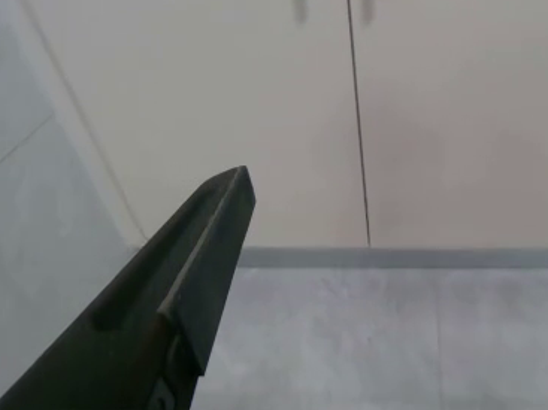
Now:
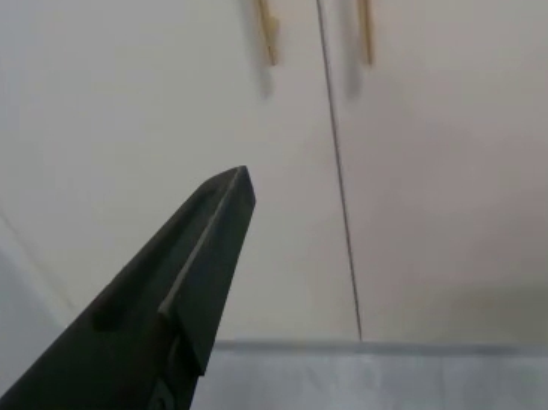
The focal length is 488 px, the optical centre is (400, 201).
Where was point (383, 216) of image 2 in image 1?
[388, 125]
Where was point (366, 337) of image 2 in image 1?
[374, 243]
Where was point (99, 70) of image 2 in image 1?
out of view
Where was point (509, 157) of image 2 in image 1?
[486, 71]
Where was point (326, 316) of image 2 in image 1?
[340, 221]
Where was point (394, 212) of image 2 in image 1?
[397, 121]
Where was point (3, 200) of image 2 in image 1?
[89, 111]
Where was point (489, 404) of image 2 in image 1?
[476, 304]
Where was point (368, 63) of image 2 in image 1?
out of view
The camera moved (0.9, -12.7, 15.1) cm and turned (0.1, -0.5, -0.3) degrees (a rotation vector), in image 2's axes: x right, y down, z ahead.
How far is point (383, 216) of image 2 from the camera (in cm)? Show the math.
In image 1: (388, 125)
Lens distortion: small
Without the rotation = (388, 125) rotated by (-0.1, 0.5, 0.3) degrees = (393, 126)
Shift in y = 126 - 216 = -90 px
Pixels from centre = 126 - 201 = -75 px
Depth = (focal length * move down - pixels from centre * move ahead) / shift = (488 * (-12.7) - (-75) * 15.1) / (-90) = (-6197.6 - (-1132.5)) / (-90) = -5065.1 / (-90) = 56.3 cm
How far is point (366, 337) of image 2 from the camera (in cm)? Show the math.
In image 1: (374, 243)
Lens distortion: small
Without the rotation = (374, 243) rotated by (-0.1, 0.5, 0.3) degrees = (378, 244)
Shift in y = 244 - 337 = -93 px
Pixels from centre = 244 - 201 = 43 px
Depth = (focal length * move down - pixels from centre * move ahead) / shift = (488 * (-12.7) - 43 * 15.1) / (-93) = (-6197.6 - 649.3) / (-93) = -6846.9 / (-93) = 73.6 cm
